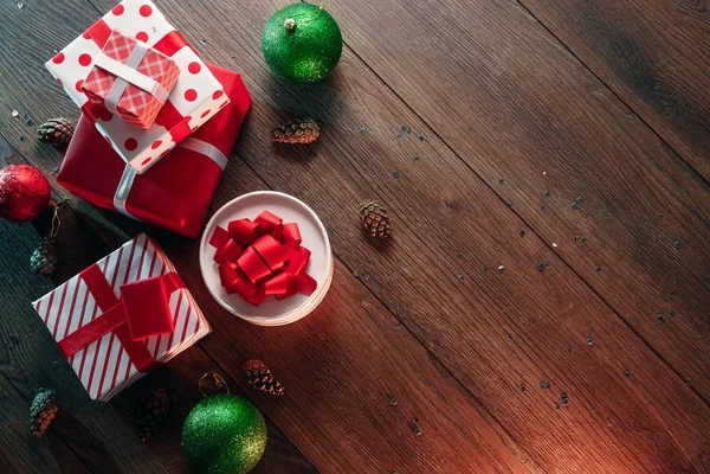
[request] From the viewpoint of this shot, is the red ribbon bow in bowl at [262, 258] under 40 inches away?
[reply] yes
[request] From the viewpoint of this shot, is the red and white striped gift box at [109, 347] under 70 inches away?
[reply] yes
[request] From the viewpoint of this shot, is the spot at [7, 283] under 20 inches away?
[reply] no
[request] From the viewpoint of this shot, is the spot at [65, 115] under 20 inches away?
[reply] no
[request] From the viewpoint of this shot, is the spot at [596, 173] under 92 inches away?
[reply] yes
